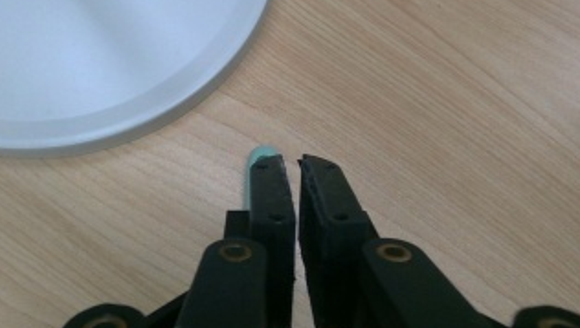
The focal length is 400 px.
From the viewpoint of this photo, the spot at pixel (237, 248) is 72 mm away.
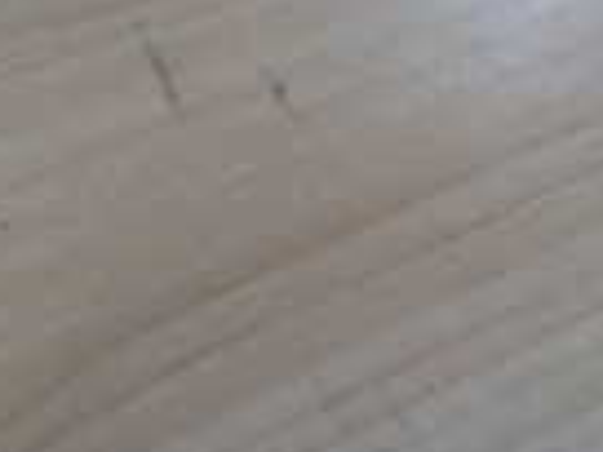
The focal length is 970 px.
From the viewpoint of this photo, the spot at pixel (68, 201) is 201 mm away.
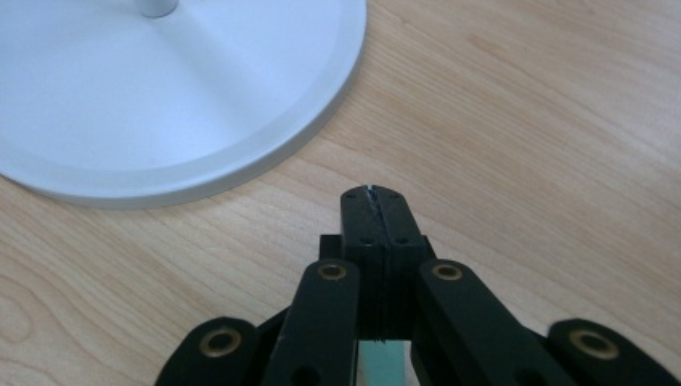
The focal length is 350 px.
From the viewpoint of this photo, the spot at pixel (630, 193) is 153 mm away.
